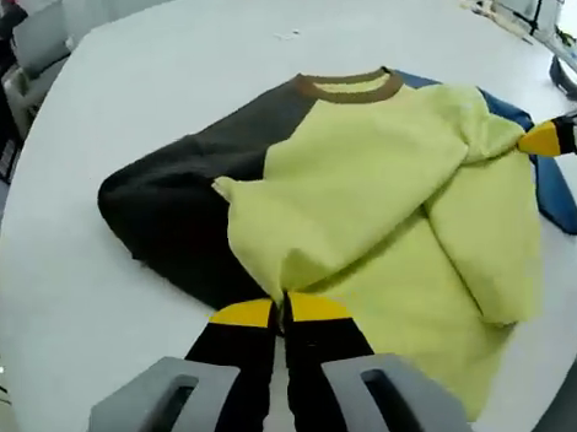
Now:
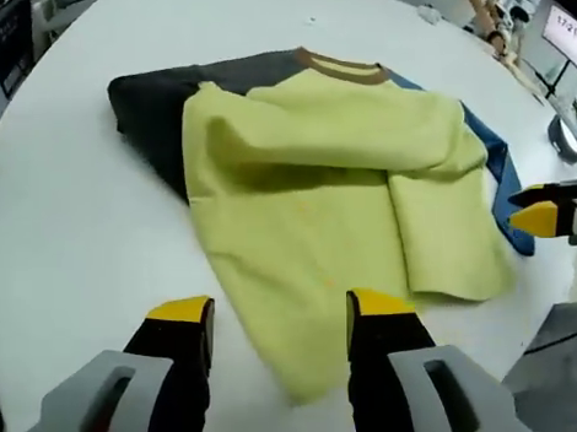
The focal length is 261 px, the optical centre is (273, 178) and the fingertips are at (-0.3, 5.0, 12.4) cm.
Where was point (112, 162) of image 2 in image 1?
[134, 291]
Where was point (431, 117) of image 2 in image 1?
[455, 114]
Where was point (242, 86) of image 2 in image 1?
[256, 151]
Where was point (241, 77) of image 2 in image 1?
[251, 140]
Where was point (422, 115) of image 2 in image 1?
[447, 116]
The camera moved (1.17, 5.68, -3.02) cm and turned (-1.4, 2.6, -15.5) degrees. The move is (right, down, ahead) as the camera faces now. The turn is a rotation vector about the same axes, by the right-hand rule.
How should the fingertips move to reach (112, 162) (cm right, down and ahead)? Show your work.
In image 1: (134, 291)
Lens distortion: too large to triangulate
Estimated depth ≈ 17.9 cm
Right of the camera ≈ -12.8 cm
Down from the camera ≈ -1.3 cm
Offset = (right, down, depth) − fingertips = (-12.8, -1.3, 17.9) − (-0.3, 5.0, 12.4) = (-12.5, -6.3, 5.5) cm
Would closing now pinch that exact spot? no
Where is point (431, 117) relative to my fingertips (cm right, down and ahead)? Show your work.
In image 1: (455, 114)
Lens distortion: too large to triangulate
Estimated depth ≈ 24.9 cm
Right of the camera ≈ 17.8 cm
Down from the camera ≈ -6.9 cm
Offset = (right, down, depth) − fingertips = (17.8, -6.9, 24.9) − (-0.3, 5.0, 12.4) = (18.1, -11.9, 12.5) cm
Would closing now pinch that exact spot? no
